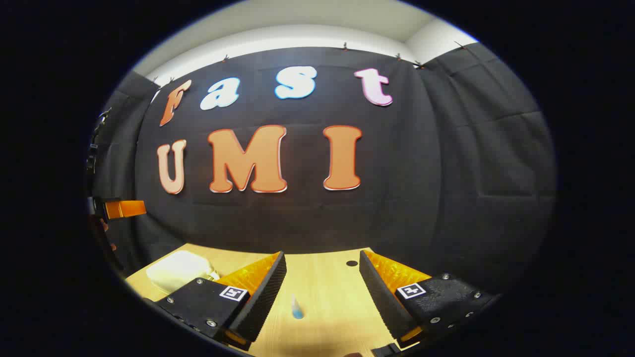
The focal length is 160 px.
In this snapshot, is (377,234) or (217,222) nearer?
(217,222)

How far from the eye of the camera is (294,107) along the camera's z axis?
1.931 feet

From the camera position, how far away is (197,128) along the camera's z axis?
552 mm

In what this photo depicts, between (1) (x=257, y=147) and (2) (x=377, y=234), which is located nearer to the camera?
(1) (x=257, y=147)

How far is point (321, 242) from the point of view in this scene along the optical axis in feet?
2.34

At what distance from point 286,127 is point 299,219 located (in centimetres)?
44.7

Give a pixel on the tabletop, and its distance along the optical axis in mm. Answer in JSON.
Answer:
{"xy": [327, 292], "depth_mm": 406}

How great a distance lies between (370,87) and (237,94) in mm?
622

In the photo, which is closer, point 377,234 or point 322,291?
point 322,291

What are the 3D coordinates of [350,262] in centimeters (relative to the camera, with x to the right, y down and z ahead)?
(14.1, 39.0, 59.9)

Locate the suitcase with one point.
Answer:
[178,270]

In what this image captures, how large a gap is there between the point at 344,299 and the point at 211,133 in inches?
35.02

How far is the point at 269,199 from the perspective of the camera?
0.65 meters

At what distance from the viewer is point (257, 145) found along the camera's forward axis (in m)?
0.59

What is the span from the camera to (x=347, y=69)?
576mm

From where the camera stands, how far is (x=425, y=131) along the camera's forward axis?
59.9cm

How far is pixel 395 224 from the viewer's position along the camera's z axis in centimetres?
73.3

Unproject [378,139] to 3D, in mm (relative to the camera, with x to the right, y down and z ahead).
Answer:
(265, -217, 649)

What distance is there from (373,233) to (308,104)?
74.6 cm

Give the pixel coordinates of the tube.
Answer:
(296,307)
